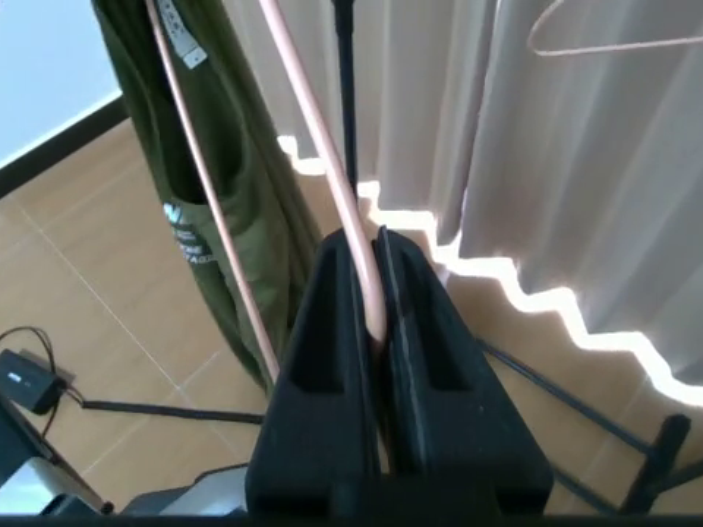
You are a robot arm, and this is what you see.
**Find the distance between the point at <491, 114> and the camera. Report lengths in millimeters. Number only.**
885

**How far apart, point to point, are the point at <141, 391> and the point at <10, 299> (millimeters)? Number only.**
534

**Are the camera and the point at <57, 318> separated by more than 3000mm?**
No.

**The point at <491, 114> to the point at <475, 164>, how far (millimeters)? Number only.**
129

**Determine whether the point at <560, 34> is positioned farther from the camera than the point at <141, 391>.**
No.

**Which one is deeper in the image, the point at <10, 299> or the point at <475, 164>?**
point at <10, 299>

**distance the point at <57, 318> and the point at <560, 34>
Report lengths in millimeters. Number only.**
1335

**What's the depth of the point at <68, 299> in this frame (millimeters)? Number only.**
1292

